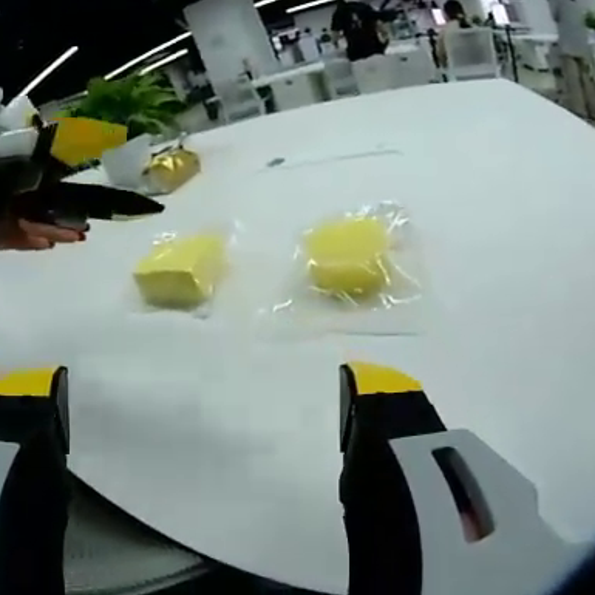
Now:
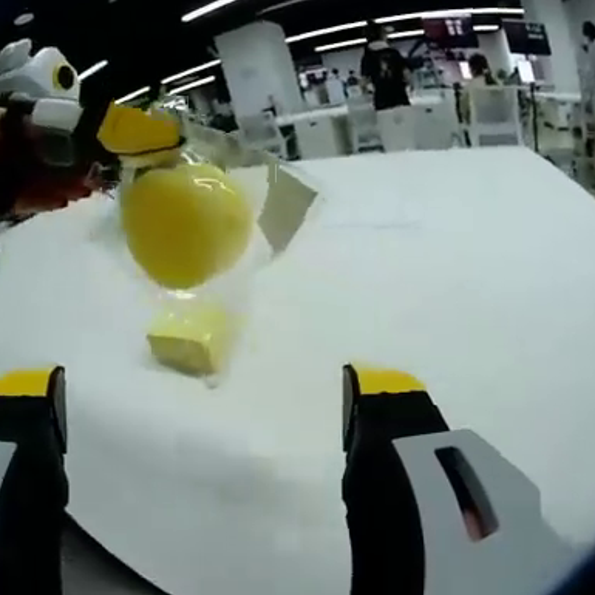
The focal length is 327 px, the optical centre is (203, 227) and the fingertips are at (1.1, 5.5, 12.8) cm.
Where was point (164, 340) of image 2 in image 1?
[150, 276]
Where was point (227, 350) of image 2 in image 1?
[214, 278]
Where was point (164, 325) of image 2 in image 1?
[148, 262]
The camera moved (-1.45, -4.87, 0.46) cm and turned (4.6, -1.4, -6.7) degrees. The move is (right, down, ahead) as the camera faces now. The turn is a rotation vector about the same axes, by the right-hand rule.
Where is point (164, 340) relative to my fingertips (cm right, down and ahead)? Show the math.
Match in image 1: (150, 276)
Lens distortion: too large to triangulate
Depth by eye ≈ 34.4 cm
Right of the camera ≈ -4.3 cm
Down from the camera ≈ 12.5 cm
From the fingertips = (right, down, depth) - fingertips = (-4.3, 12.5, 34.4) - (1.1, 5.5, 12.8) = (-5.4, 7.0, 21.6) cm
Is that point where the fingertips would close? no
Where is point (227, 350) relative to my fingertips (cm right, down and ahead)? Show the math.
Match in image 1: (214, 278)
Lens distortion: too large to triangulate
Depth by eye ≈ 34.1 cm
Right of the camera ≈ 2.7 cm
Down from the camera ≈ 13.4 cm
From the fingertips = (right, down, depth) - fingertips = (2.7, 13.4, 34.1) - (1.1, 5.5, 12.8) = (1.6, 7.9, 21.3) cm
Is that point where the fingertips would close? no
